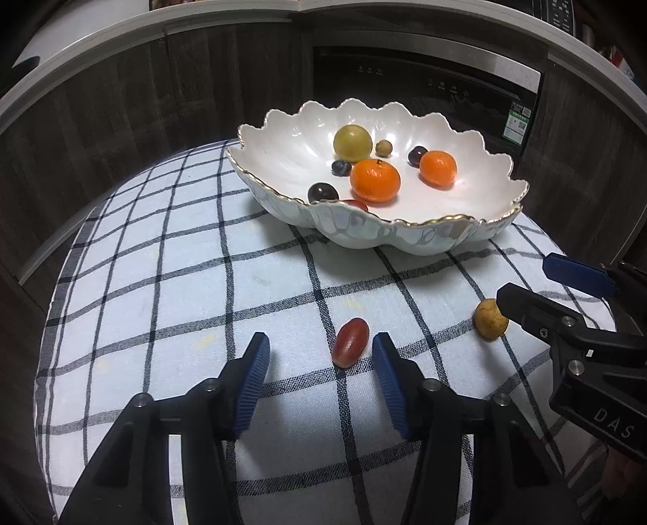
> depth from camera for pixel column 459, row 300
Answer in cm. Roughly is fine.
That's 16 centimeters.
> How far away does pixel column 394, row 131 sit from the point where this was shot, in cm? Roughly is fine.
About 30 centimeters from the camera.
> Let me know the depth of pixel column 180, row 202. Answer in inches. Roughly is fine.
The camera is 10 inches from pixel column 180, row 202.
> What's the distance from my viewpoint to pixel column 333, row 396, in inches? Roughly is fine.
Depth: 5 inches.
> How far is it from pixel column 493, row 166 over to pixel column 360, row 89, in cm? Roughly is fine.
Just about 49 centimeters.
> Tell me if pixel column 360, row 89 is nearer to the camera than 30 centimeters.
no
